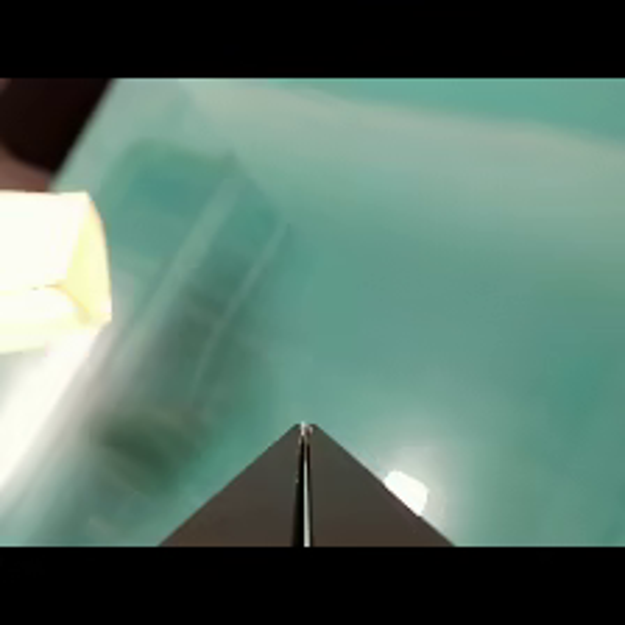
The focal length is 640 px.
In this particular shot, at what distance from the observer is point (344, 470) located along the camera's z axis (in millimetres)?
139

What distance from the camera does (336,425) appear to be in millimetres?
543

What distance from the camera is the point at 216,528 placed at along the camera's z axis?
107 millimetres

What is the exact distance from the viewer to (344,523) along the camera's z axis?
11.7cm

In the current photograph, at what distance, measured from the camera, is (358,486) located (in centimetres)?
13.0

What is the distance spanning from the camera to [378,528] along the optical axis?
111mm
